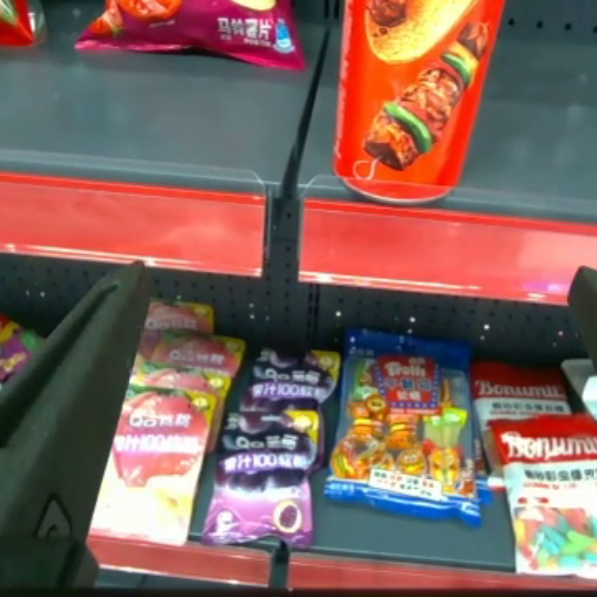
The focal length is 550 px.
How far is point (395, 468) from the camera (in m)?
0.565
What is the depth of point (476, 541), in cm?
54.4
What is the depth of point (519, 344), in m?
0.709
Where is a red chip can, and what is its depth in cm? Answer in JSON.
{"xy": [417, 42], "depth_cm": 20.8}
